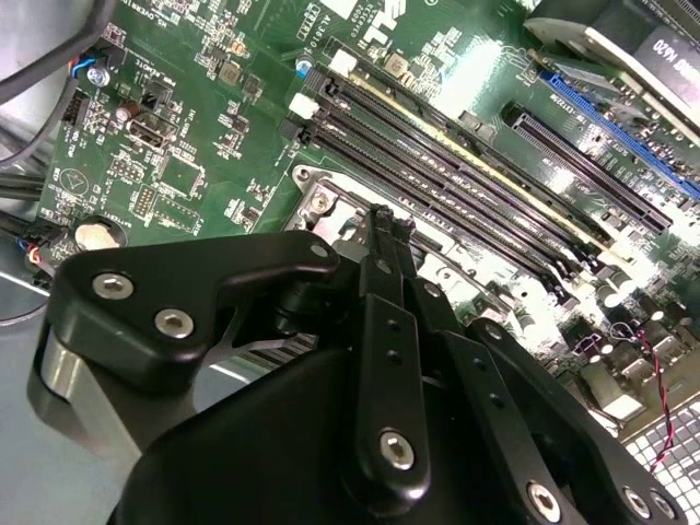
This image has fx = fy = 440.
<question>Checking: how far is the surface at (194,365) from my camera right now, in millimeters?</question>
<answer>The depth is 72 mm.</answer>
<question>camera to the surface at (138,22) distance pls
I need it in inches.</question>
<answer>The surface at (138,22) sits about 6.2 in away.</answer>
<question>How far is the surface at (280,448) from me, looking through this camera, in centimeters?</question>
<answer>Approximately 6.5 cm.</answer>
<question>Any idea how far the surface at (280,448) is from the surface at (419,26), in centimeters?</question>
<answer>Best guess: 15.2 cm.</answer>
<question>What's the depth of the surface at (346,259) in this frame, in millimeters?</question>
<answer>About 127 mm.</answer>
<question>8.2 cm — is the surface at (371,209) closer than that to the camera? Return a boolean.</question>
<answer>False</answer>
